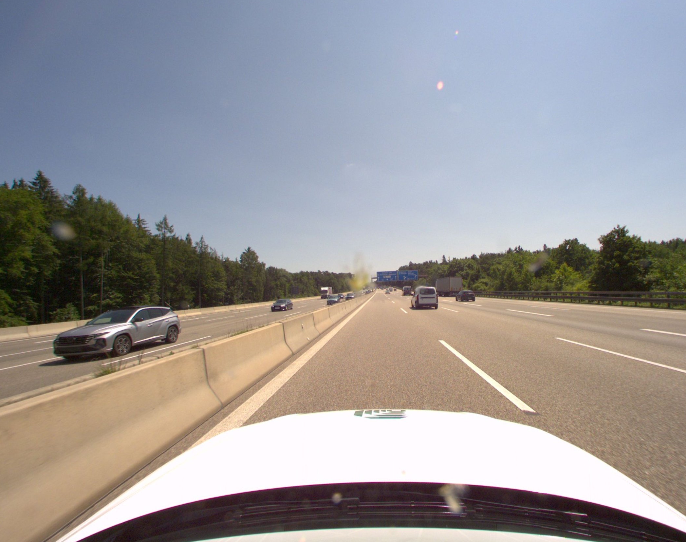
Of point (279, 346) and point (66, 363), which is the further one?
point (66, 363)

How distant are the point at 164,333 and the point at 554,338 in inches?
572

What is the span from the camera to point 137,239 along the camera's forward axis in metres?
72.6

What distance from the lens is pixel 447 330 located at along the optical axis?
37.9 feet

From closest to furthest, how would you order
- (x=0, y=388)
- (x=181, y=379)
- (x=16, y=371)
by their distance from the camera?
(x=181, y=379) → (x=0, y=388) → (x=16, y=371)

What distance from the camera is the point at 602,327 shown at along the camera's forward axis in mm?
10651

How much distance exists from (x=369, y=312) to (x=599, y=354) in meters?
16.6

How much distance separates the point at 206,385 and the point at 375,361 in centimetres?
353

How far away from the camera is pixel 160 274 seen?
280 feet

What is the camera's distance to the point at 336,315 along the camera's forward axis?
17.0m

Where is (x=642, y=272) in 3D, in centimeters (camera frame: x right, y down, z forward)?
(3036, 13, 2907)

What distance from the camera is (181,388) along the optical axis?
3835 mm

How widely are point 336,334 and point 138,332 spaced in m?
7.48

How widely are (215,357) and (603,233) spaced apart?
39.7 m

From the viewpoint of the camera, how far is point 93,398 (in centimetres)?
276

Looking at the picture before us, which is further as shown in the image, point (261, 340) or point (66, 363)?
point (66, 363)

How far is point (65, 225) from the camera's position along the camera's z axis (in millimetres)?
65828

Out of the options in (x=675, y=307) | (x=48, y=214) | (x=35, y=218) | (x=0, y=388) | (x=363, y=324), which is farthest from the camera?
(x=48, y=214)

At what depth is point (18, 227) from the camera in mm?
47093

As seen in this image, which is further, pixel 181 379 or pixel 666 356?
pixel 666 356

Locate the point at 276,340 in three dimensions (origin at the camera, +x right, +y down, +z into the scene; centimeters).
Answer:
(-145, 156, 724)

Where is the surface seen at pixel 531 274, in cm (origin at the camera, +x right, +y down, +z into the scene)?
(3163, 67, 5005)

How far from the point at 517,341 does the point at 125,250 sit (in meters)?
78.6
